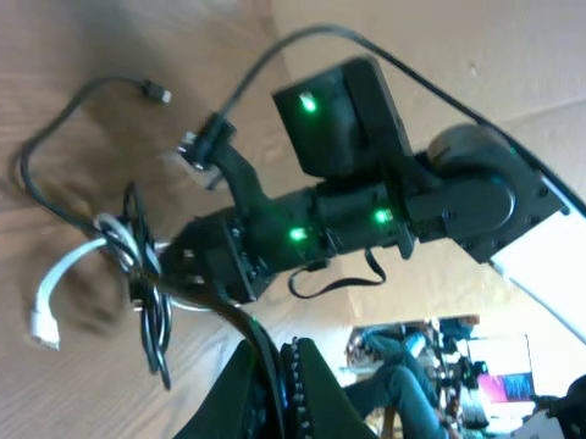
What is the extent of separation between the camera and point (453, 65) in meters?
0.797

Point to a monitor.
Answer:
(502, 389)

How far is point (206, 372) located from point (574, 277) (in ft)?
1.147

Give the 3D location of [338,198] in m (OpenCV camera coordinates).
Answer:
(0.030, -0.014, 0.263)

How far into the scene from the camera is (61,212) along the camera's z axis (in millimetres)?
299

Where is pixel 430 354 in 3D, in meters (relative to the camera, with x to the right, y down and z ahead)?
(0.837, 0.825, 2.447)

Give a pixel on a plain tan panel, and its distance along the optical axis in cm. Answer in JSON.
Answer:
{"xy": [471, 50], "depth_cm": 78.1}

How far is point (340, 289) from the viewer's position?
959 mm

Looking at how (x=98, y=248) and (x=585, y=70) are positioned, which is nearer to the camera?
(x=98, y=248)

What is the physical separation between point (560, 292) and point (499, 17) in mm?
689

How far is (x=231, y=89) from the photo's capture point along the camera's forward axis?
62.5 cm

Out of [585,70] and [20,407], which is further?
[585,70]

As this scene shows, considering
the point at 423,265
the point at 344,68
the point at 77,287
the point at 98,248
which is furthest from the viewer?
the point at 423,265

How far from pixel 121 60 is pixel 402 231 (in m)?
0.332

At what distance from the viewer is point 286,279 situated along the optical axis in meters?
0.675

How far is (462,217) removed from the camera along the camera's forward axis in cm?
23.0

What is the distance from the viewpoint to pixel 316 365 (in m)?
0.078

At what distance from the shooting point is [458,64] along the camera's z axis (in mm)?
794

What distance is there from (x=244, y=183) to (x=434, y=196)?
0.136m
